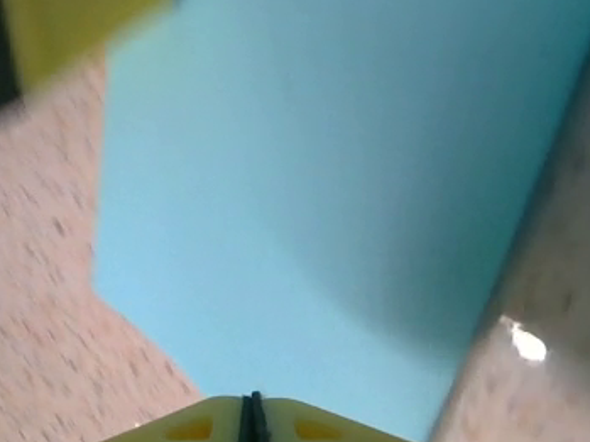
Of pixel (70, 114) and pixel (325, 158), the one farther from the camera is pixel (70, 114).
distance from pixel (464, 324) to pixel (501, 393) is roughly 1.2 centimetres
In camera coordinates, pixel (587, 180) has a depth of 9.0 centimetres.
From the look of it, pixel (501, 393) is 10.9 centimetres from the camera.
In this image, the depth of pixel (499, 90) is roughly 9.4 centimetres.
The photo places pixel (464, 324) at a depth of 10.9 centimetres.
The depth of pixel (394, 381) is 12.2 centimetres.
